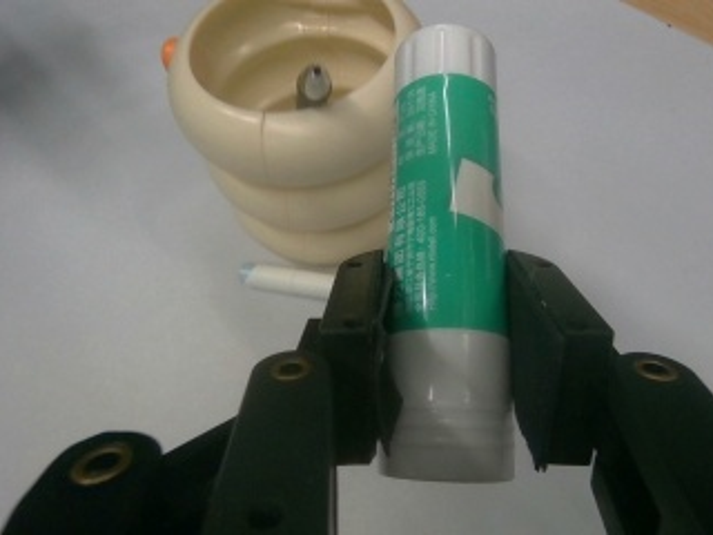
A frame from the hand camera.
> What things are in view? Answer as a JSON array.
["green and white glue stick", "cream ringed pot", "metal-tipped object in the pot", "white stick with a pale blue end", "black gripper", "white surface"]
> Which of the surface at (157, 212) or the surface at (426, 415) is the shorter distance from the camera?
the surface at (426, 415)
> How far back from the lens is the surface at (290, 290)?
about 9.4 inches
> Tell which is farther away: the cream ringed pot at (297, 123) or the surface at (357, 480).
the surface at (357, 480)
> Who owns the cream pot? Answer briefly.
Can't tell from the photo.
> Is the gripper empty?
No, it is holding a green and white tube.
